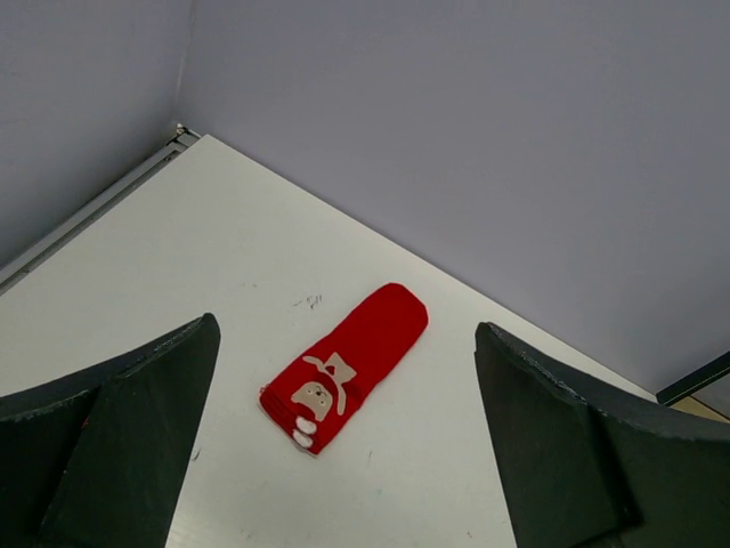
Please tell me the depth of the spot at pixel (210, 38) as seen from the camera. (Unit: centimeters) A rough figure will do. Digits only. 56
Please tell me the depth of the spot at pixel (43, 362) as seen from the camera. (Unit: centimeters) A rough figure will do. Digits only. 38
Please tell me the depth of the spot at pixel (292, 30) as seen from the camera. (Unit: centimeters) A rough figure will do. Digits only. 52
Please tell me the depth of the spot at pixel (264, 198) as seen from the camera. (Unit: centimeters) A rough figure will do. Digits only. 61
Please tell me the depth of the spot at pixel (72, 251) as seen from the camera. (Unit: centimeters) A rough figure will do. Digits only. 45
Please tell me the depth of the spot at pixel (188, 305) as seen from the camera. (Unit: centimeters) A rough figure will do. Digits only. 47
